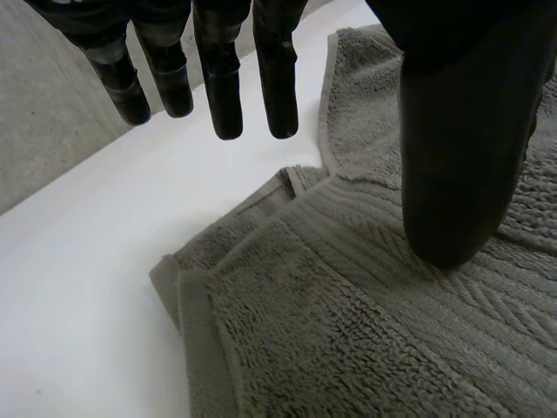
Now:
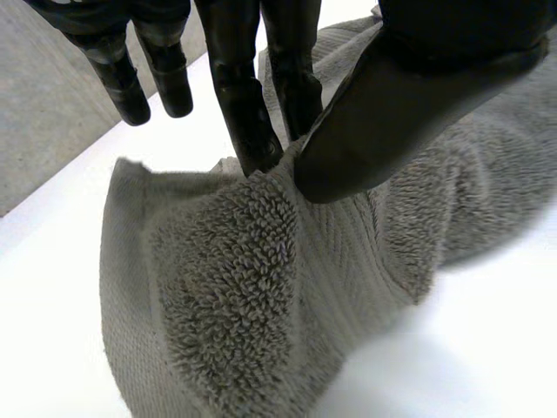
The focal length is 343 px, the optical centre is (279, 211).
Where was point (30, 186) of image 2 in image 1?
[7, 201]
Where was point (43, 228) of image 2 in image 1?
[13, 254]
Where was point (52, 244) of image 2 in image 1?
[21, 276]
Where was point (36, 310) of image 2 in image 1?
out of view
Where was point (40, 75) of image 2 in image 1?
[37, 71]
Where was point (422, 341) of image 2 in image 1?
out of view
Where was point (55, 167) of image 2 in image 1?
[41, 181]
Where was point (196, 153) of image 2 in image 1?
[226, 167]
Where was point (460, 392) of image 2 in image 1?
out of view
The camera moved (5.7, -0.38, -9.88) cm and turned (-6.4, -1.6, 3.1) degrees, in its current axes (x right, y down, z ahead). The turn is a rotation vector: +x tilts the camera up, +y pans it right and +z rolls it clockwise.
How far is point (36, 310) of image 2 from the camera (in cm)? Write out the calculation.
Match in image 1: out of view, so can't triangulate
Estimated depth ~ 32.4 cm
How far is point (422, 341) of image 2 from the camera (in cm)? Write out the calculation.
Match in image 1: out of view, so can't triangulate
Estimated depth ~ 19.3 cm
